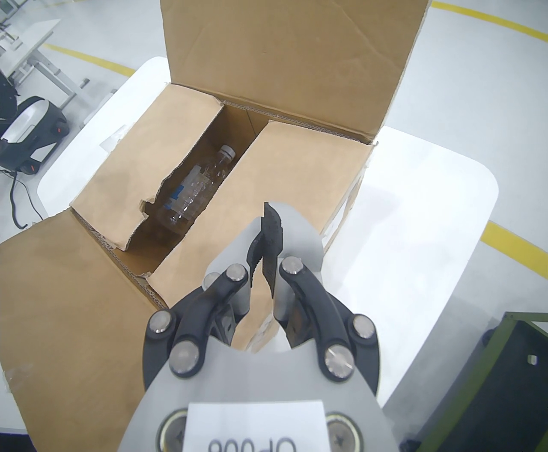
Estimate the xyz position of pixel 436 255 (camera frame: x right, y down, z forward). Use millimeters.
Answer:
(244, 49, 274)

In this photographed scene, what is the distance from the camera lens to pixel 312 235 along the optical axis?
0.096 m

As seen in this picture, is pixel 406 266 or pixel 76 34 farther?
pixel 76 34

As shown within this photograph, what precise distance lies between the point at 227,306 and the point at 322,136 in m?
0.187

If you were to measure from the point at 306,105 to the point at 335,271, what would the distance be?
229 millimetres

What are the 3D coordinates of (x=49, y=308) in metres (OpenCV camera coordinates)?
(-0.199, 0.082, 0.180)

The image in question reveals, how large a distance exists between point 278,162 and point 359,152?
78mm

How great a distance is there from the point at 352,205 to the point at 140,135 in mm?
319

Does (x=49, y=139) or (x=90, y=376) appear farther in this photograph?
(x=49, y=139)

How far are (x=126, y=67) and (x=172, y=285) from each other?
259.4cm

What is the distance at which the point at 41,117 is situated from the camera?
5.167 feet

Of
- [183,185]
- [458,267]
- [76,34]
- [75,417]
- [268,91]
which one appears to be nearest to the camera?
[75,417]

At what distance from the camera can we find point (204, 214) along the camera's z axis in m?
0.222

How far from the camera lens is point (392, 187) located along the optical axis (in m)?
0.320

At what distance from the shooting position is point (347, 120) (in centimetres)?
18.9

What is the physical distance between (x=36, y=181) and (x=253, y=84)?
249.0 centimetres

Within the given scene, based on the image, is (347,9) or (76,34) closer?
(347,9)

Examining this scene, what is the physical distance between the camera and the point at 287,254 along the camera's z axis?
92 mm

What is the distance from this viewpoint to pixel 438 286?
262mm

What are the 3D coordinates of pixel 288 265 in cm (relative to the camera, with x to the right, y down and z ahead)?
(1.0, 1.8, 8.4)

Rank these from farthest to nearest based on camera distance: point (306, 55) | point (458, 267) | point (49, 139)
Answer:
1. point (49, 139)
2. point (458, 267)
3. point (306, 55)

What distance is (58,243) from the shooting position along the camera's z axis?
0.758ft

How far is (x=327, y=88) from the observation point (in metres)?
0.185
